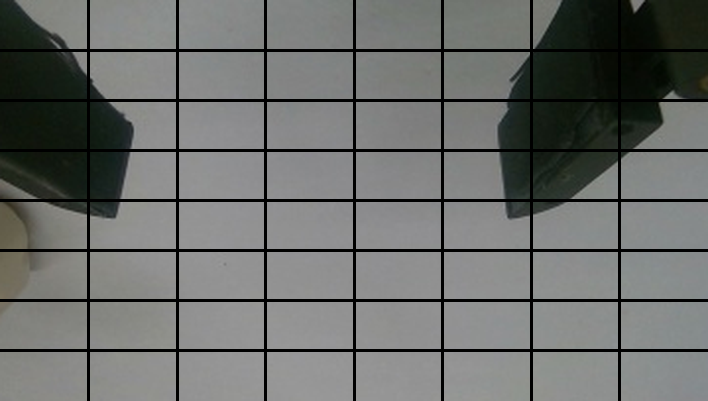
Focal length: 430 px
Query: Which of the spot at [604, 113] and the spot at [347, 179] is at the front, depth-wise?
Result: The closer one is the spot at [604, 113].
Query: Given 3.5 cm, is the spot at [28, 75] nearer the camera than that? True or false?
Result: false
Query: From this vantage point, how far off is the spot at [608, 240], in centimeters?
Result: Estimated at 18.8 cm.
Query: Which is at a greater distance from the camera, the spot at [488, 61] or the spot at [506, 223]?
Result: The spot at [506, 223] is the farther one.
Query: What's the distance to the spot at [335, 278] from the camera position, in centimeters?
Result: Close to 23.0 cm.
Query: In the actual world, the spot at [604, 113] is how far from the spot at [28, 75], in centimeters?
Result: Just about 9.5 cm.
